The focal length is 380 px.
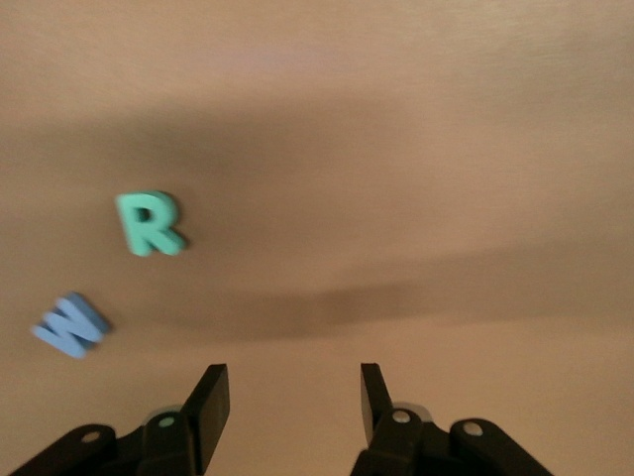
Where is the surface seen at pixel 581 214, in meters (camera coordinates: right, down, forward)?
(0.126, -0.012, 0.183)

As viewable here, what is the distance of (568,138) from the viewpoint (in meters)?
0.171

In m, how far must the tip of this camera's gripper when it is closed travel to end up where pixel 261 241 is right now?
0.072

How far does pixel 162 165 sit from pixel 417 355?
0.173m

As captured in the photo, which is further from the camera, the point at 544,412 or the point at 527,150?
the point at 544,412

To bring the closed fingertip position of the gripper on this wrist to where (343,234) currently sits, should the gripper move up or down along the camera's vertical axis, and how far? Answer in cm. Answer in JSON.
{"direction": "up", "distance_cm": 6.2}

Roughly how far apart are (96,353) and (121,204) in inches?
4.32

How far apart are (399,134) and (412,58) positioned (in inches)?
1.27

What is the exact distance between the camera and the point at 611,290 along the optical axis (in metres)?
0.197

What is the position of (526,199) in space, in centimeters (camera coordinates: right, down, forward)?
(9.9, -1.9, 18.3)

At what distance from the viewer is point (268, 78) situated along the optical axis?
17.1 centimetres

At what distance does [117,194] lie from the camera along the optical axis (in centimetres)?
19.8

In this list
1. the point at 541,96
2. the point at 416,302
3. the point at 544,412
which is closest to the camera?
the point at 541,96

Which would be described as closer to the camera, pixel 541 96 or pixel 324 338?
pixel 541 96

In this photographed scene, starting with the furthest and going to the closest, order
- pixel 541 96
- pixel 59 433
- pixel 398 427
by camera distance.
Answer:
pixel 59 433 > pixel 541 96 > pixel 398 427

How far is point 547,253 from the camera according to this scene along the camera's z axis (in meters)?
0.192

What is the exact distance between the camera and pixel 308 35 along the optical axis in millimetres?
163

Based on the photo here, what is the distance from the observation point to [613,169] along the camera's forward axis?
0.174 m

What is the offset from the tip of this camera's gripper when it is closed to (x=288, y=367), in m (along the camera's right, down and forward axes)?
(-0.008, 0.018, 0.068)

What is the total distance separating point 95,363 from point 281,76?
0.692 feet

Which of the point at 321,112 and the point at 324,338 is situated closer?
the point at 321,112

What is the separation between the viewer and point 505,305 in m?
0.205

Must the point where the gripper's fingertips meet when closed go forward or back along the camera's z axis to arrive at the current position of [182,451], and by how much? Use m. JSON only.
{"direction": "back", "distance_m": 0.070}

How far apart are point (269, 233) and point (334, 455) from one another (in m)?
0.165

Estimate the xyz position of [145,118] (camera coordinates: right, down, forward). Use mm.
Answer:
(-83, -58, 182)

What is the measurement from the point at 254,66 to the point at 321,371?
171 millimetres

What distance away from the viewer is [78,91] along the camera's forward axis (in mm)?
180
